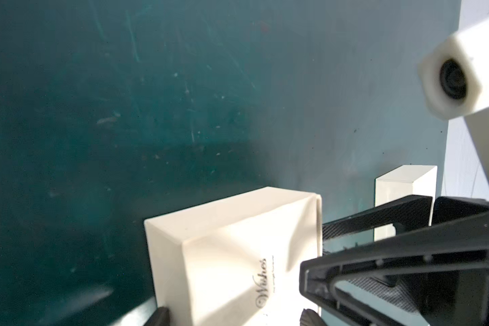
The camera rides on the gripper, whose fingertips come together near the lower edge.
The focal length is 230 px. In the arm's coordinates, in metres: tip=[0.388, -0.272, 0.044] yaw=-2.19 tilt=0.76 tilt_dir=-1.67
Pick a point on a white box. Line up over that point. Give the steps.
White box: pixel (229, 249)
Spot straight below the gripper: (236, 323)
Gap right in the image: about -0.004 m
Gap up in the image: about 0.032 m
Image right, in the arm's axes = (cos(yaw), sin(yaw)) = (cos(-2.19), sin(-2.19)) = (-0.580, -0.814)
Image up, in the arm's axes = (-sin(yaw), cos(yaw)) = (0.814, -0.580)
Move = gap right * image right + gap up * image up = -0.004 * (-0.580, -0.814) + 0.032 * (0.814, -0.580) = (0.028, -0.015) m
Target = tip + move = (0.388, -0.272) + (0.028, -0.015) = (0.416, -0.287) m
Length of the move = sqrt(0.028^2 + (-0.015)^2) = 0.032 m
Lined up before moving (within 0.02 m)? 0.032 >= 0.02, so no
